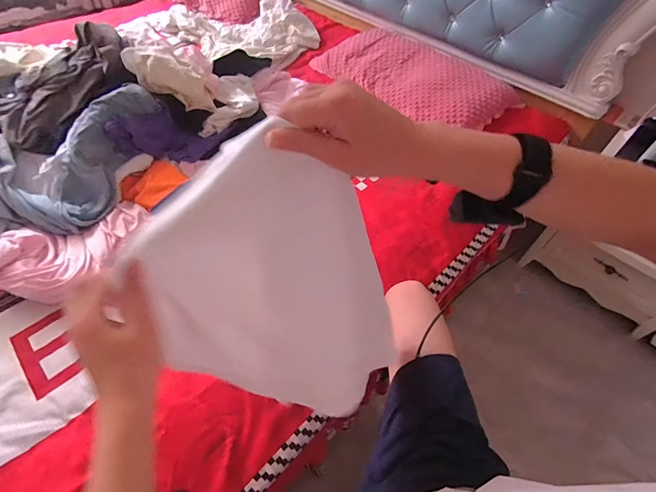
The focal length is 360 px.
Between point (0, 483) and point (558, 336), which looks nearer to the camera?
point (0, 483)

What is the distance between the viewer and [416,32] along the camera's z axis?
1.42m

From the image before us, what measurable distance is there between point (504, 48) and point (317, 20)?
2.840ft

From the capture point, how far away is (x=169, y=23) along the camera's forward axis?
4.984ft

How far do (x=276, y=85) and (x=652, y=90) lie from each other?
1.17 m

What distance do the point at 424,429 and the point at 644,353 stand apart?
3.510 feet

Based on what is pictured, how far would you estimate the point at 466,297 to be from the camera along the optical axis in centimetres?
124.4

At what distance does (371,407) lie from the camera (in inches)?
40.89

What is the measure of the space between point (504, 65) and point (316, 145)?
1284 millimetres

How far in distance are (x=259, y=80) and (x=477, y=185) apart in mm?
1111

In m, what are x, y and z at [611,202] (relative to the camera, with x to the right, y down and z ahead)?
(0.255, -0.039, 0.322)

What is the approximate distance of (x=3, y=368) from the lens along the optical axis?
0.67m

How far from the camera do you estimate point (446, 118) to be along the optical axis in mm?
1126

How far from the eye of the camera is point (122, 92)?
0.91 meters

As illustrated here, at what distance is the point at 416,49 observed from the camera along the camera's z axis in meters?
1.34

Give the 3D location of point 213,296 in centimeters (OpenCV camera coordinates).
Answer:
(-11.8, 5.2, 36.7)

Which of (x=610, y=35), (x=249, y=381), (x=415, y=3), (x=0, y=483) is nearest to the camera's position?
(x=249, y=381)

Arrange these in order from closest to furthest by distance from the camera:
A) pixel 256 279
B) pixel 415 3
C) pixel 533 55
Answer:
pixel 256 279
pixel 533 55
pixel 415 3

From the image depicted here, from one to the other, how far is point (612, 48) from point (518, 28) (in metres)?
0.28

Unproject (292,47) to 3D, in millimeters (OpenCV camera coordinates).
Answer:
(-145, -800, 1440)

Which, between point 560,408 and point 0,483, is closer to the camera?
point 0,483

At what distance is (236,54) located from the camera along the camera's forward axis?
1.17 meters

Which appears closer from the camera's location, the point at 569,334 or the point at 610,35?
the point at 610,35
